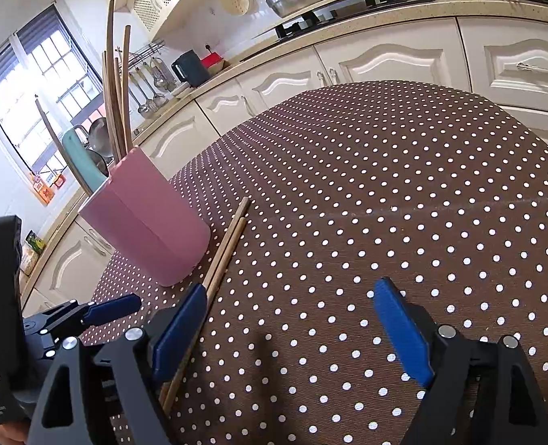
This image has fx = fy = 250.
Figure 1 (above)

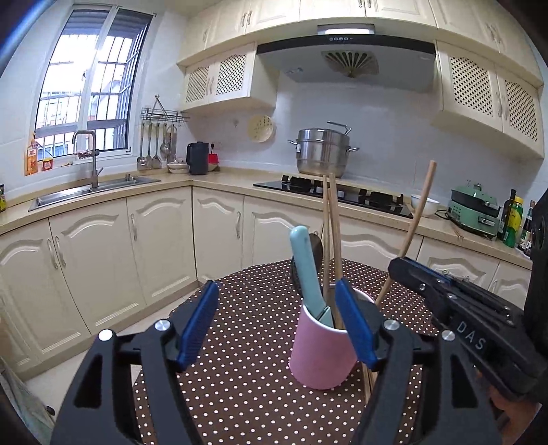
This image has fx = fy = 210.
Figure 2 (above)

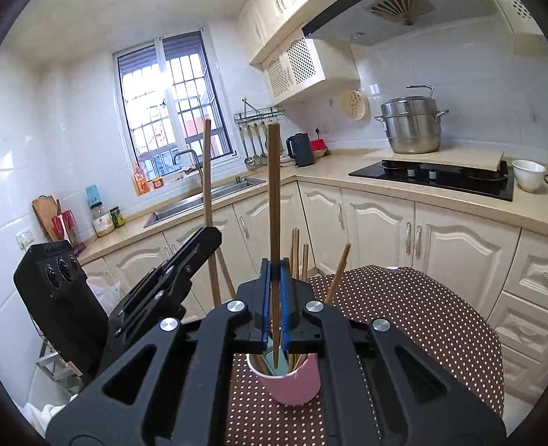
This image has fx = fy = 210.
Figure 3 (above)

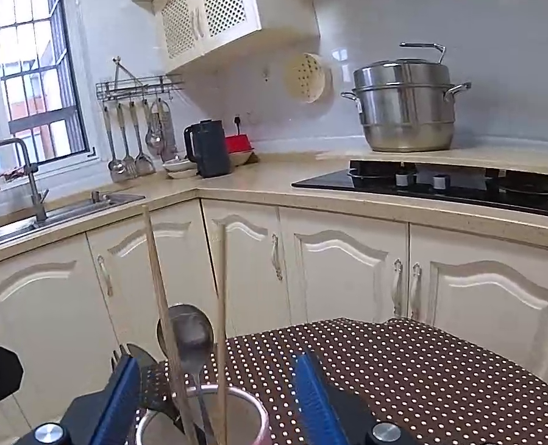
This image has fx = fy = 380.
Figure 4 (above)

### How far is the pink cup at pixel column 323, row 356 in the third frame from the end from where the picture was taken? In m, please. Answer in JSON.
{"estimate_m": 0.173}

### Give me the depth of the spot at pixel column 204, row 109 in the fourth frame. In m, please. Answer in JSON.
{"estimate_m": 1.939}

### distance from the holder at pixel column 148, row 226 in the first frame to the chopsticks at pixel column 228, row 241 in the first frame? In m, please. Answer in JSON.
{"estimate_m": 0.067}

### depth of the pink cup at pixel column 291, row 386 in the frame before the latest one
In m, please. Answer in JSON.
{"estimate_m": 0.190}

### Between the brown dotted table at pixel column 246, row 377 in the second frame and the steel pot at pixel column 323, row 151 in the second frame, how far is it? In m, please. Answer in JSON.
{"estimate_m": 0.965}

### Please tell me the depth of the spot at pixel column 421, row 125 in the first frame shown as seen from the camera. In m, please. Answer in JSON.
{"estimate_m": 0.181}

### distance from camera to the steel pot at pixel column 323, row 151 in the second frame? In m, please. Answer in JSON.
{"estimate_m": 0.955}

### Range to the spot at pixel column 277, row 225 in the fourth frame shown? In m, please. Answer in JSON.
{"estimate_m": 1.051}

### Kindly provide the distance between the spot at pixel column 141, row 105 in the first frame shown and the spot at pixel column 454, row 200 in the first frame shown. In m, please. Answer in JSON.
{"estimate_m": 1.841}

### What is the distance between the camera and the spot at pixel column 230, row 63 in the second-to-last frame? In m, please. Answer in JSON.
{"estimate_m": 1.430}

